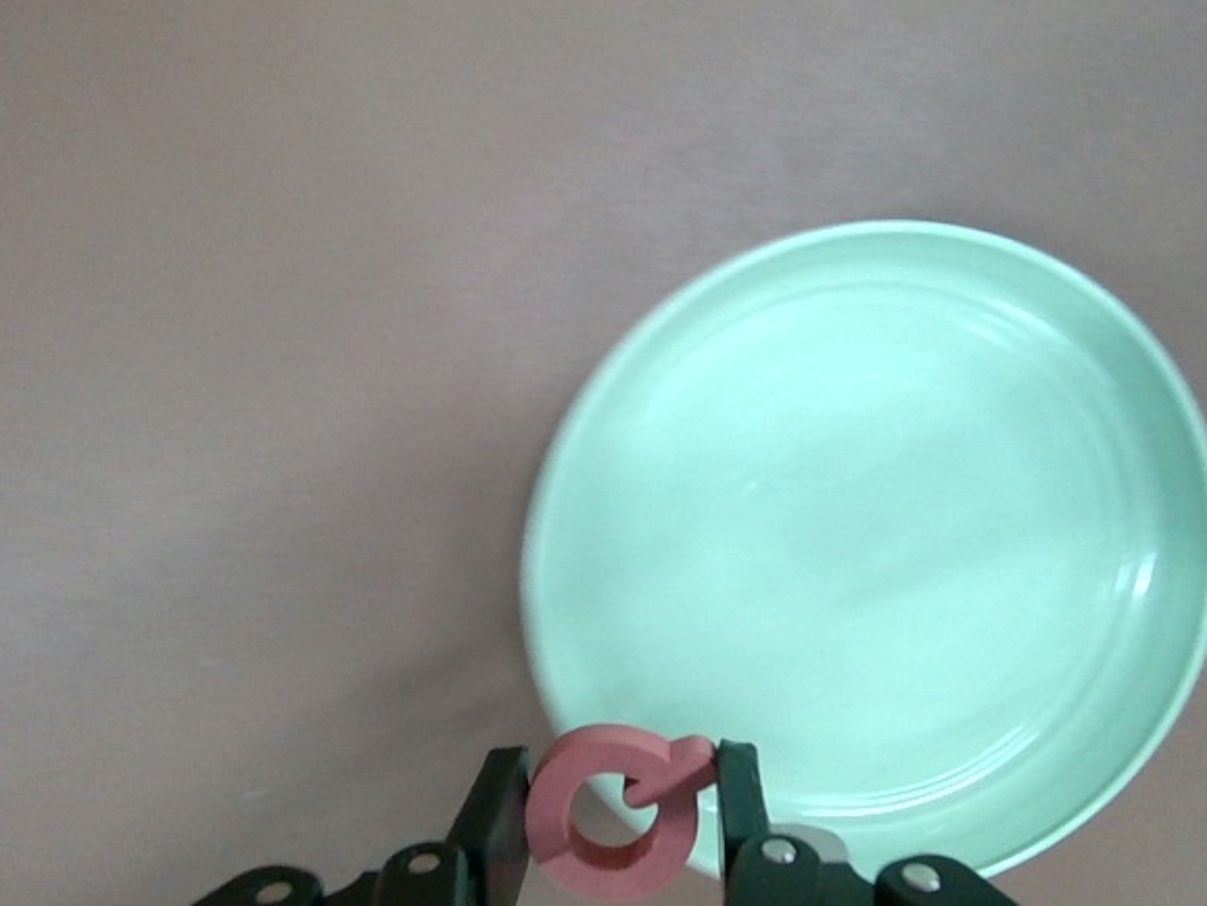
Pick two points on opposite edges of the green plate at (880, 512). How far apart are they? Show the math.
Real size ≈ 19.4 cm
Edges: (585, 390), (1196, 677)
Size in the image = √((1196 − 585)² + (677 − 390)²) = 675 px
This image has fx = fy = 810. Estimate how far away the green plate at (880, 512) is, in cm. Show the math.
Distance from the camera = focal length × real size / size in the image = 810 × 19.4 / 675 = 23.3 cm
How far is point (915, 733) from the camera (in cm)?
25.5
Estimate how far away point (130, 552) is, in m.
0.237
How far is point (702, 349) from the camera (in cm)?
23.1
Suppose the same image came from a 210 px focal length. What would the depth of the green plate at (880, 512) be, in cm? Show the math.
Distance from the camera = focal length × real size / size in the image = 210 × 19.4 / 675 = 6.0 cm
